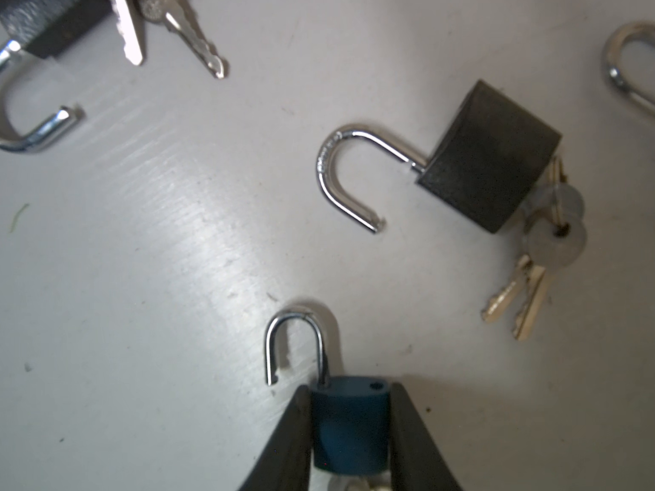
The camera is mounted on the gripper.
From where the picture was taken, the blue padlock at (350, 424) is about 9 centimeters away.
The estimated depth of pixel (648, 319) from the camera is 9 centimeters.
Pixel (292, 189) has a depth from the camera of 10 centimeters.
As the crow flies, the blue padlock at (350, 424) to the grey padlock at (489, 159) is 8 centimeters.
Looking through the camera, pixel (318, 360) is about 10 centimeters away.
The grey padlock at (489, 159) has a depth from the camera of 8 centimeters.
